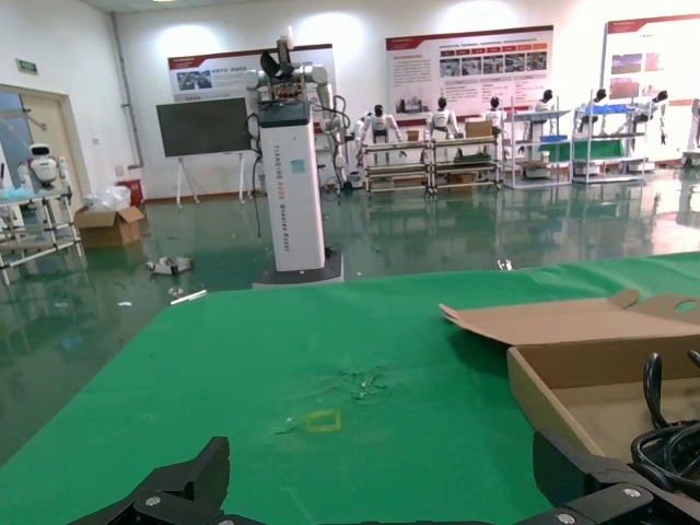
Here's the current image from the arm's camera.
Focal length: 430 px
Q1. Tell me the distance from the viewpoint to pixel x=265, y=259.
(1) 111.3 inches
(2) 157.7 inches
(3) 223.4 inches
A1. 2

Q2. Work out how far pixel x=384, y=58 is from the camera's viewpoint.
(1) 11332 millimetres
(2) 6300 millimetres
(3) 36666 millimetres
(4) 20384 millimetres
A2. 2

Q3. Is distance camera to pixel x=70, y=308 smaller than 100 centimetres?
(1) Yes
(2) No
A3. 2

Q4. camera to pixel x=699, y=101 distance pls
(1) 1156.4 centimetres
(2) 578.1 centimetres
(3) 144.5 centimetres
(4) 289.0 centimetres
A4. 2

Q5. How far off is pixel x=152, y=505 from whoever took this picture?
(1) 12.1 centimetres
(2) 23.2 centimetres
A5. 1

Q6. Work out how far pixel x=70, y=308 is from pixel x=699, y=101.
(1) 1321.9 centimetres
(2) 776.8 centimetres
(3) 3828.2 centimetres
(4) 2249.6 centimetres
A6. 2

